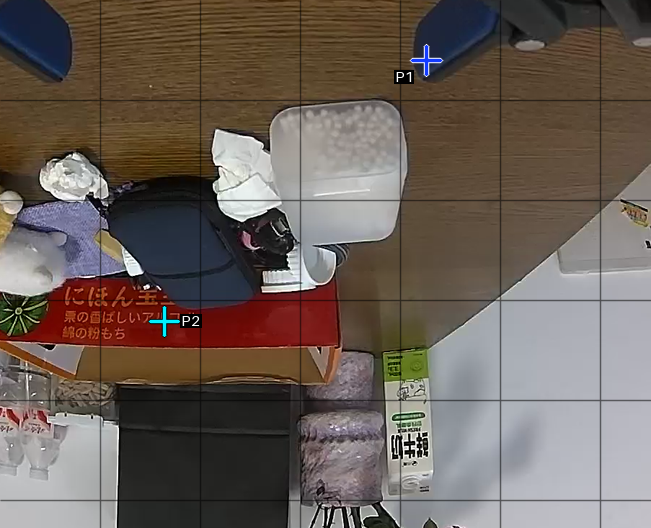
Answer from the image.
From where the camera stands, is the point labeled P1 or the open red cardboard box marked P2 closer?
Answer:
The point labeled P1
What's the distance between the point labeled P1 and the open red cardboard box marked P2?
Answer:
36.4cm
